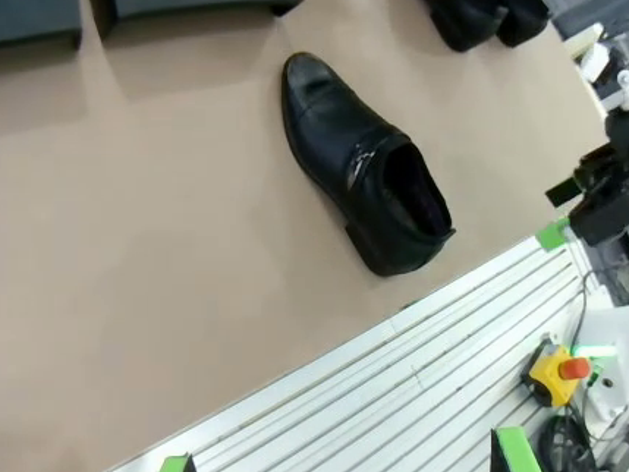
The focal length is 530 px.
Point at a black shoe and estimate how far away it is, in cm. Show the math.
Position in the image: (370, 169)
Endpoints: (319, 186), (400, 132)
Size in pixels = √((400 − 319)² + (186 − 132)²) = 97 px
True size ≈ 10.0 cm
Depth = focal length × true size / size in pixels = 530 × 10.0 / 97 = 54.6 cm
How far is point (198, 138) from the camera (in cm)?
50.5
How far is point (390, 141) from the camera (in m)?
0.511
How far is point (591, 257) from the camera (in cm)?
235.1
